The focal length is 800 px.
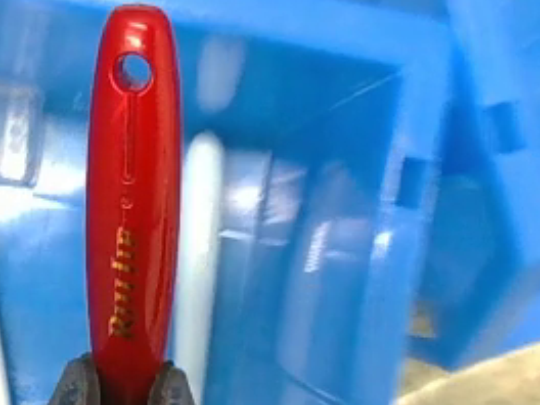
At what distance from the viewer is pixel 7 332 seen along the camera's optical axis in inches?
10.21

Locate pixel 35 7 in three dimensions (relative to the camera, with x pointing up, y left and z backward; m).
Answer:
(0.042, 0.051, -0.172)

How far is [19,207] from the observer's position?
262 mm

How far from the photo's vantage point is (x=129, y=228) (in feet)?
0.41

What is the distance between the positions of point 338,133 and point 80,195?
97 mm

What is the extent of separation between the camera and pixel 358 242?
191 mm

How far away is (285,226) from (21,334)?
0.10 meters

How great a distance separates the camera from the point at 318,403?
0.646ft

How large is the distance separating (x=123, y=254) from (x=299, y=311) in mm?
108

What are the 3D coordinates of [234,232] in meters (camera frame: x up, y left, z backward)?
(-0.011, 0.013, -0.282)

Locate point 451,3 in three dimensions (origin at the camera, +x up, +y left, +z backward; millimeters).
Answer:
(43, -39, -189)

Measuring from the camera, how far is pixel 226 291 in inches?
11.08

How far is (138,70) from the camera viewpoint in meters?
0.12

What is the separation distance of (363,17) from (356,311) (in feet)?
0.21

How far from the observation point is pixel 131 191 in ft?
0.40

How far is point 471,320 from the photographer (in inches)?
8.74

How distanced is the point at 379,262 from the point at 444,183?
42mm
